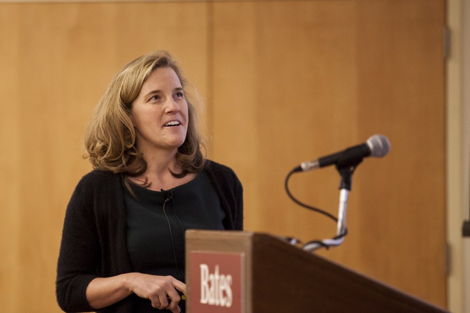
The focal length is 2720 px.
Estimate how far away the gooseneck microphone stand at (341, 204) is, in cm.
522.8
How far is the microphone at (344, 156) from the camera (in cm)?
524.0
